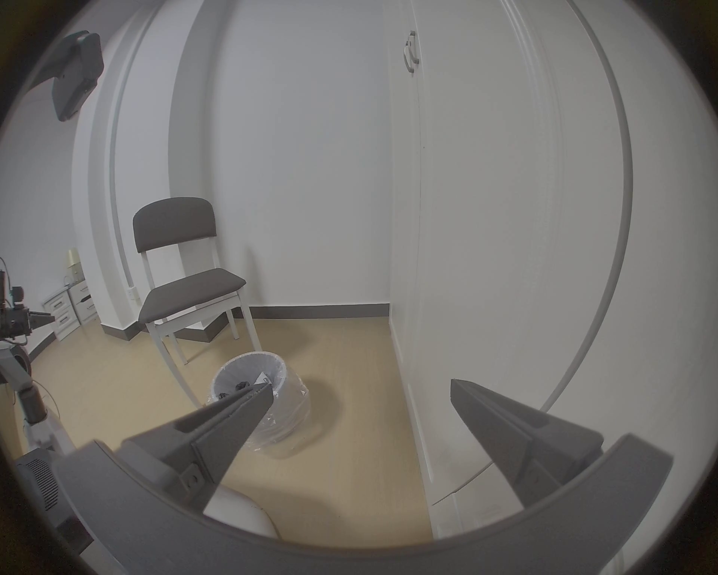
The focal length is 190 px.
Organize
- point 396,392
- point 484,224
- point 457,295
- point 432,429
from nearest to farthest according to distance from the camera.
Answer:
point 484,224, point 457,295, point 432,429, point 396,392

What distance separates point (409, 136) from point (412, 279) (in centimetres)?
39.9

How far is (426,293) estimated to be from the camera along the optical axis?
1.370ft

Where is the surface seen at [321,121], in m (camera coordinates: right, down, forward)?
(-0.194, -0.838, 0.781)

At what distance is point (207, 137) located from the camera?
0.758m

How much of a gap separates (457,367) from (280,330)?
1.048 metres

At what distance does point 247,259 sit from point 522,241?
124.0 cm

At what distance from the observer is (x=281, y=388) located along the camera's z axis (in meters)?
0.450

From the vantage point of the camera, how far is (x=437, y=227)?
1.107 ft

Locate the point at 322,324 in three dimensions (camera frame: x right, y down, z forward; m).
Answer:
(-0.224, 0.218, 1.157)

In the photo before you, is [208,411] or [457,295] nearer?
[208,411]

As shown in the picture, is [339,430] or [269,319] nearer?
[339,430]

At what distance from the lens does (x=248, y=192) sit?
2.987ft

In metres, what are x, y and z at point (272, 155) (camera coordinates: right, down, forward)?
(-0.456, -0.696, 0.839)

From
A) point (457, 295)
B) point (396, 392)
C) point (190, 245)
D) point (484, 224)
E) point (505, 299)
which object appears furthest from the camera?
point (190, 245)

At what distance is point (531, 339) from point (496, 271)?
0.082 metres

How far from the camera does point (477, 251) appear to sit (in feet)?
0.715

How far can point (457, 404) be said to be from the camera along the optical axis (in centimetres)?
8.4

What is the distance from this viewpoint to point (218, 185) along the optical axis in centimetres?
88.0

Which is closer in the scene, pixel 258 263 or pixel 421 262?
pixel 421 262

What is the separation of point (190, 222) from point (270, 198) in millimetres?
425

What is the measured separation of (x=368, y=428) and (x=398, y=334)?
0.358 metres

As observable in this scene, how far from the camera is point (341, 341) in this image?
1.000 metres
